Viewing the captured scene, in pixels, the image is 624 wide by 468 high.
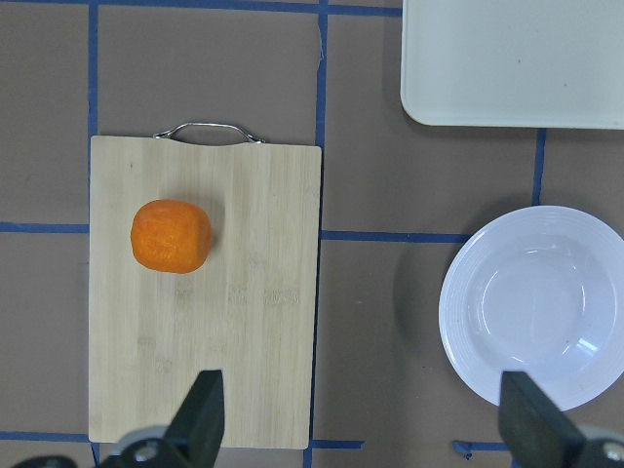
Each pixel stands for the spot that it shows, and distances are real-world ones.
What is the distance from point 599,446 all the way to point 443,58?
1.471 feet

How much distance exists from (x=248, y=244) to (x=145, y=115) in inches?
6.88

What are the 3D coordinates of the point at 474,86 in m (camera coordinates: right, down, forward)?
(0.170, -0.160, 0.482)

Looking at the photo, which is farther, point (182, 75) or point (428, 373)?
point (428, 373)

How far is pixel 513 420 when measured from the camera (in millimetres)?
138

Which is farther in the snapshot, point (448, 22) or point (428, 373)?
point (428, 373)

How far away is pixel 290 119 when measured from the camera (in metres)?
0.484

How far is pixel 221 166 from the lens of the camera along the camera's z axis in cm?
47.5

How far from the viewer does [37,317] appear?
1.627ft

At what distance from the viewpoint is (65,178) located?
1.589ft

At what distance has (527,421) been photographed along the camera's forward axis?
0.419 ft

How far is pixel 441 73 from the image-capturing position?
0.481m

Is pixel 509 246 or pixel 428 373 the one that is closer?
pixel 509 246

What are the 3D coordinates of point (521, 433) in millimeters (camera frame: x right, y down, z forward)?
(61, 58, 132)

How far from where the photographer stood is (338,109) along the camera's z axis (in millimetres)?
485

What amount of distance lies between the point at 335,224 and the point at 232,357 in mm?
183

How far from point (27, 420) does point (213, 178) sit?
345 mm

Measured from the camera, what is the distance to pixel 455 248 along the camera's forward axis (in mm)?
500

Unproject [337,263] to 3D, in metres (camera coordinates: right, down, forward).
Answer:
(0.026, 0.031, 0.499)

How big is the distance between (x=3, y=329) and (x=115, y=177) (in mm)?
213

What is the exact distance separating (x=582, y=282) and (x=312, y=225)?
30.3cm
